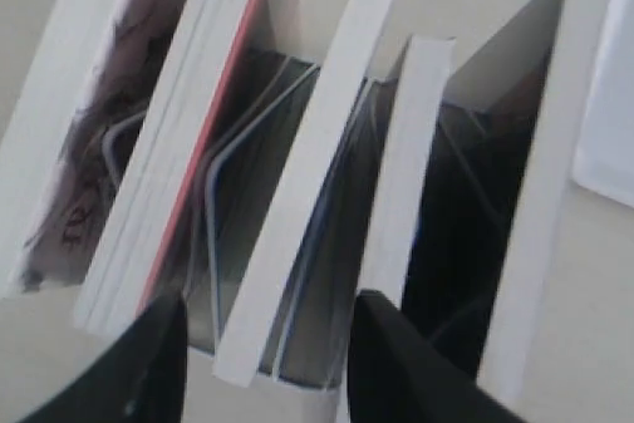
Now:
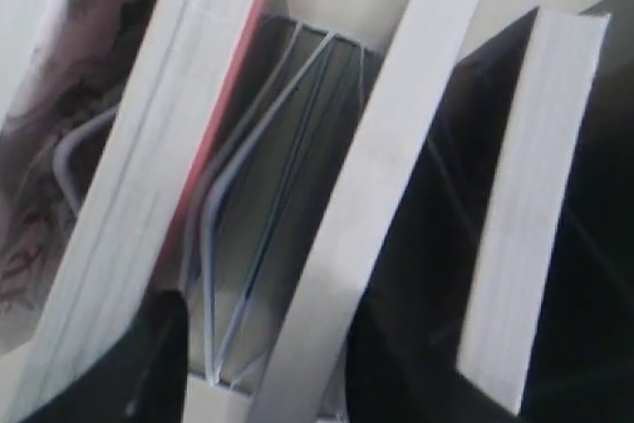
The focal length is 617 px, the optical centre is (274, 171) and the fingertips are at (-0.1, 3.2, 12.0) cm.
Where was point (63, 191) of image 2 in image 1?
[107, 168]
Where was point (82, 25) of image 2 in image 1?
[123, 52]
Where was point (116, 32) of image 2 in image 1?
[144, 58]
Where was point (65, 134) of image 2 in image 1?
[110, 127]
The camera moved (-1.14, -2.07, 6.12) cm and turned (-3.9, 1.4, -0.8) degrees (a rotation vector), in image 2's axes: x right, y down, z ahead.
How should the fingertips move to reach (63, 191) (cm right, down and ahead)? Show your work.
Same point in image 1: (107, 168)
Lens distortion: small
Corrected for the turn = (107, 168) rotated by (3.9, -1.4, 0.8) degrees = (91, 123)
Parallax in y = 123 - 191 = -68 px
Pixels from centre = 123 - 171 = -48 px
Depth = (focal length × move down - pixels from centre × move ahead) / parallax = (617 × (-2.07) - (-48) × 6.12) / (-68) = (-1277.19 - (-293.76)) / (-68) = -983.43 / (-68) = 14.5 cm
Right of the camera = (x - centre x) × depth / focal length = (63 - 274) × 14.5 / 617 = -5.0 cm
Down from the camera = (y - centre y) × depth / focal length = (191 - 171) × 14.5 / 617 = 0.5 cm
From the fingertips = (right, down, depth) - fingertips = (-5.0, 0.5, 14.5) - (-0.1, 3.2, 12.0) = (-4.9, -2.7, 2.5) cm
Would the fingertips close on that exact spot? no
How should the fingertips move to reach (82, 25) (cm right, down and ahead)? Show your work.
Same point in image 1: (123, 52)
Lens distortion: small
Corrected for the turn = (123, 52) rotated by (3.9, -1.4, 0.8) degrees = (106, 5)
Parallax in x = 106 - 82 = 24 px
Pixels from centre = 106 - 274 = -168 px
Depth = (focal length × move right - pixels from centre × move ahead) / parallax = (617 × (-1.14) - (-168) × 6.12) / 24 = (-703.38 - (-1028.16)) / 24 = 324.78 / 24 = 13.5 cm
Right of the camera = (x - centre x) × depth / focal length = (82 - 274) × 13.5 / 617 = -4.2 cm
Down from the camera = (y - centre y) × depth / focal length = (25 - 171) × 13.5 / 617 = -3.2 cm
From the fingertips = (right, down, depth) - fingertips = (-4.2, -3.2, 13.5) - (-0.1, 3.2, 12.0) = (-4.1, -6.4, 1.5) cm
Would the fingertips close on that exact spot? no
